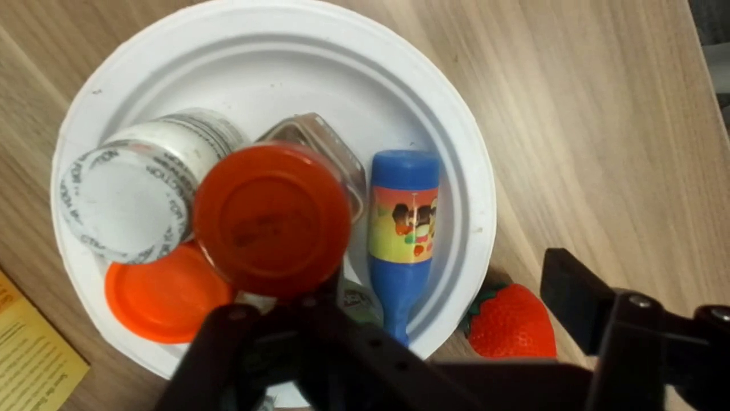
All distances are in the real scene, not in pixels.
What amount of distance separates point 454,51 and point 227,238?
0.149 m

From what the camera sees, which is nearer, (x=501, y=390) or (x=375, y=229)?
(x=501, y=390)

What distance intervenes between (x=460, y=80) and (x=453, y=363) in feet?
0.510

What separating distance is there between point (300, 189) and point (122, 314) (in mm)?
118

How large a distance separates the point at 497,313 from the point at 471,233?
4.4 cm

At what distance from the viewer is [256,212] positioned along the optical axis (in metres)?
0.116

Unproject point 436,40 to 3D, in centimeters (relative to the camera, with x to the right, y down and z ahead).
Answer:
(3.4, -8.2, 20.5)

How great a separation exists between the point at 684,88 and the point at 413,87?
15.0 cm

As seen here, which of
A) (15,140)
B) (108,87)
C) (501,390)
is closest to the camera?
(501,390)

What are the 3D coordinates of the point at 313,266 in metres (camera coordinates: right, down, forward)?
(-0.015, 0.017, 0.120)

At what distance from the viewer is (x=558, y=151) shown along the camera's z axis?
22.8cm

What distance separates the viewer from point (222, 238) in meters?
0.120

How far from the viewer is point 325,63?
0.195m

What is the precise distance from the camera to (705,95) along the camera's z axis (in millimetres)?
224

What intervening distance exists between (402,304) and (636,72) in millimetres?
171

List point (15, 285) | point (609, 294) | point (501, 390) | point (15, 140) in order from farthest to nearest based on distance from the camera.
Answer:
point (15, 285), point (15, 140), point (609, 294), point (501, 390)

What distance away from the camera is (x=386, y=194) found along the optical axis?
19.6 centimetres

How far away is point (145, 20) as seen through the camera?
192 mm

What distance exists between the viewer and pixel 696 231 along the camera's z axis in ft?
0.823

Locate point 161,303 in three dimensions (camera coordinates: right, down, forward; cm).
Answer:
(-8.9, 4.1, 18.1)

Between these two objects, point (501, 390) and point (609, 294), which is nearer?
point (501, 390)

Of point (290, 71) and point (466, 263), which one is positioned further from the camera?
point (466, 263)

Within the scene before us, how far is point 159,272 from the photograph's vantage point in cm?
17.5
